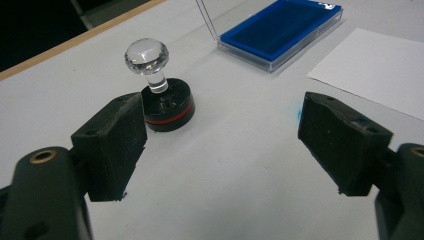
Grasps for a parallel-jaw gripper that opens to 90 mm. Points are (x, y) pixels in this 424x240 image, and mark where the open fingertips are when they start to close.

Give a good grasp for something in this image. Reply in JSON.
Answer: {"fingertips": [[133, 77], [180, 75]]}

